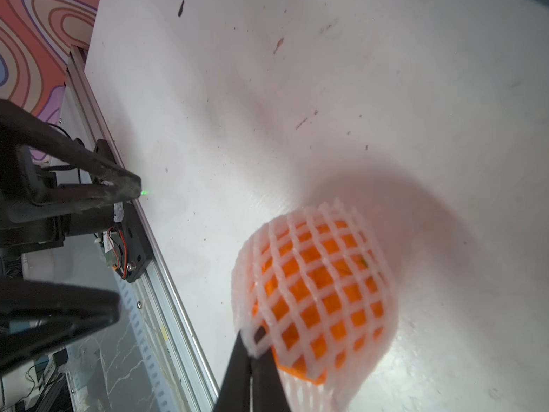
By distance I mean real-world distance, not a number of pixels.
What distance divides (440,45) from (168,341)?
0.34m

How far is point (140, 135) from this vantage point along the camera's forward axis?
28.2 centimetres

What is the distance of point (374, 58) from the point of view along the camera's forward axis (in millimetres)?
137

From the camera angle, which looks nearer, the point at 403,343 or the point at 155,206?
the point at 403,343

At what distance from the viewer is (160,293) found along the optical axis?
0.28 m

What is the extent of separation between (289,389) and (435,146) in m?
0.12

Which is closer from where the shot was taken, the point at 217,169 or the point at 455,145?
the point at 455,145

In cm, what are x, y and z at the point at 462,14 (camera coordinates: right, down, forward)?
(8.6, -8.2, 11.7)

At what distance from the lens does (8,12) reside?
32.7 centimetres

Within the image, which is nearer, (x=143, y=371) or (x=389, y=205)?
(x=389, y=205)

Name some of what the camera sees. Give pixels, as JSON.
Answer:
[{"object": "orange", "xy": [323, 284]}]

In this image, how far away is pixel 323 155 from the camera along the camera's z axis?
15.6 centimetres

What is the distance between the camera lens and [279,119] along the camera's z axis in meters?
0.17

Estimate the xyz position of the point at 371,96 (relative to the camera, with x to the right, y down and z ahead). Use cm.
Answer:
(5.4, -5.8, 13.9)

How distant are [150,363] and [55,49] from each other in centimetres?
51.9

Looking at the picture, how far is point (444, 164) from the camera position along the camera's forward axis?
0.12m

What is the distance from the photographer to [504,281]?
0.12 meters

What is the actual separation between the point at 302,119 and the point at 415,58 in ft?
0.21
